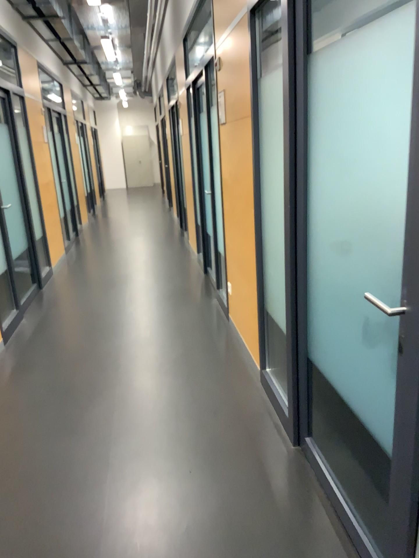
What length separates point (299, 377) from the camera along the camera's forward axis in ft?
7.46

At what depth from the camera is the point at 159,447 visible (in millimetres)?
2309

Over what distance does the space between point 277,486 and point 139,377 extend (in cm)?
128

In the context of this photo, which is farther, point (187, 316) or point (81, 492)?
point (187, 316)

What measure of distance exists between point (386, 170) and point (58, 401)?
2307mm

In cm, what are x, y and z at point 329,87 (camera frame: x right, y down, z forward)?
(41, -63, 158)

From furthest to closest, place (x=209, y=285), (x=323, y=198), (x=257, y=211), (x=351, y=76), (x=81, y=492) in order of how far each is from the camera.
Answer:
(x=209, y=285), (x=257, y=211), (x=81, y=492), (x=323, y=198), (x=351, y=76)

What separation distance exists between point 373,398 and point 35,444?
1.75 m

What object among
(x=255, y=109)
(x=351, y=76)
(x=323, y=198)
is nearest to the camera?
(x=351, y=76)

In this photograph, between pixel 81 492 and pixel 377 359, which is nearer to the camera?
pixel 377 359

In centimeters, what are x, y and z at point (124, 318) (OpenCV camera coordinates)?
(-73, 39, 403)

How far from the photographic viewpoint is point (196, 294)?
4566mm

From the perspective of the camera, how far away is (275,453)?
2.21 metres

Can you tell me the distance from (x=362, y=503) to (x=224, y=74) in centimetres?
269

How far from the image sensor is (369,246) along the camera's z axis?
1379mm

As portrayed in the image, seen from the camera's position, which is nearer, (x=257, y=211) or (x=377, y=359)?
(x=377, y=359)

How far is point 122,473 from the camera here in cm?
213

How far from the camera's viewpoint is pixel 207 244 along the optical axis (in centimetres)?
448

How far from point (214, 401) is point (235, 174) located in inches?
52.6

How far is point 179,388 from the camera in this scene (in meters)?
2.86

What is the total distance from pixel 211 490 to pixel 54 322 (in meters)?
2.48

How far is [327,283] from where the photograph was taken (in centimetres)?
177

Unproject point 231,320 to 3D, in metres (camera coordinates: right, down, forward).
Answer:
(0.17, 0.36, 3.51)
